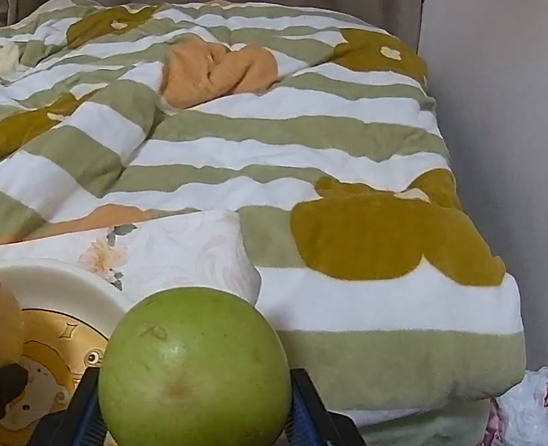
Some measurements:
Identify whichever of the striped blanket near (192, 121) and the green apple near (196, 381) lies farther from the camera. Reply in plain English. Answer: Probably the striped blanket.
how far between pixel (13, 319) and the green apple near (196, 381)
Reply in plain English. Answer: Somewhere around 12.6 cm.
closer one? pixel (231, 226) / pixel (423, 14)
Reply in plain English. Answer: Pixel (231, 226) is closest.
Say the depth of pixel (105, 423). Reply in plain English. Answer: About 8.9 cm.
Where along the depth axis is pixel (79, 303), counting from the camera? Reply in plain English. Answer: It's roughly 20.0 cm from the lens.
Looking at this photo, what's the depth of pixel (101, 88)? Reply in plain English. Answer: About 68.2 cm.
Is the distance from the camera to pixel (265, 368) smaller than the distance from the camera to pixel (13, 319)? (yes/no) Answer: Yes
